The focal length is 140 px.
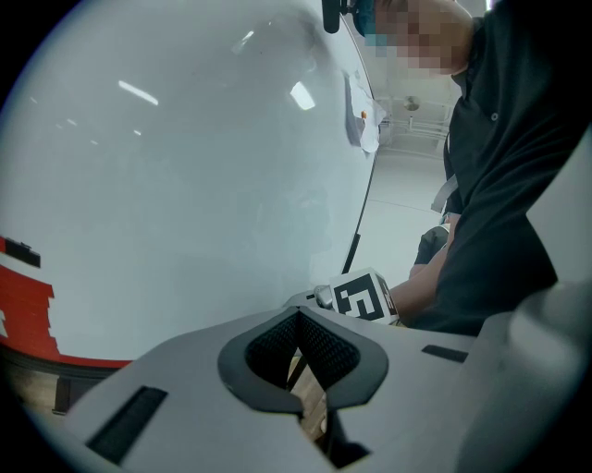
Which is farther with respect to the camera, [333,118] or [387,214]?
[387,214]

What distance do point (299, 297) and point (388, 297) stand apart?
0.136m

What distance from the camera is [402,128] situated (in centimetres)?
138.1

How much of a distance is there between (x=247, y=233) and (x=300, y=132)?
0.552 feet

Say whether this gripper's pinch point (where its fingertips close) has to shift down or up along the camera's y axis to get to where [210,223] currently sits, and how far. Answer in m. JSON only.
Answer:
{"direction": "up", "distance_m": 0.069}

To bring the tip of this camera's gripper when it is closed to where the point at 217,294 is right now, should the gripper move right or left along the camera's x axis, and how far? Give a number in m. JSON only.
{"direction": "left", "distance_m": 0.100}

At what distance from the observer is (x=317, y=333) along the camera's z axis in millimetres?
80

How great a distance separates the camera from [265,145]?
14.7 cm

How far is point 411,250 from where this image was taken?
57.90 inches

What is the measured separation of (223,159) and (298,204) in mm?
132

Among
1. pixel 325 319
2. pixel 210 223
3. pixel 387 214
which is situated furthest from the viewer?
pixel 387 214

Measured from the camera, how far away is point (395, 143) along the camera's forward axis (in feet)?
5.549

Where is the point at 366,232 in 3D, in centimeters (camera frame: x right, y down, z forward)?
(96.6, -8.7, 182.4)

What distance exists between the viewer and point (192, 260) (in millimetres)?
116

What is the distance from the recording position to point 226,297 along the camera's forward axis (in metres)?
0.154

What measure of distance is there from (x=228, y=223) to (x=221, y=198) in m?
0.027

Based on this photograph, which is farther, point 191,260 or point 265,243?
point 265,243

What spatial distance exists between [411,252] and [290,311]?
6.510 feet

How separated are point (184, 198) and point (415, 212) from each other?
2.217 meters

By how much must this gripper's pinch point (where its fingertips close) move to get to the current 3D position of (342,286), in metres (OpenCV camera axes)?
(0.046, 0.004, 0.046)

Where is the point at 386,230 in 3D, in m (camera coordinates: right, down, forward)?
(1.194, -0.109, 1.693)

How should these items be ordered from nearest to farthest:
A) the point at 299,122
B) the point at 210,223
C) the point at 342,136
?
the point at 210,223, the point at 299,122, the point at 342,136

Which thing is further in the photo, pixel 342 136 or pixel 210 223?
pixel 342 136

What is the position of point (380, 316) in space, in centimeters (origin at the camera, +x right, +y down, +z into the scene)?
(8.2, 7.7, 11.5)

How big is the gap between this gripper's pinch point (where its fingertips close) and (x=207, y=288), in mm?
108

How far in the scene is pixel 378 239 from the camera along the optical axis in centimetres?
171.8

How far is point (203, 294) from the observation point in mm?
130
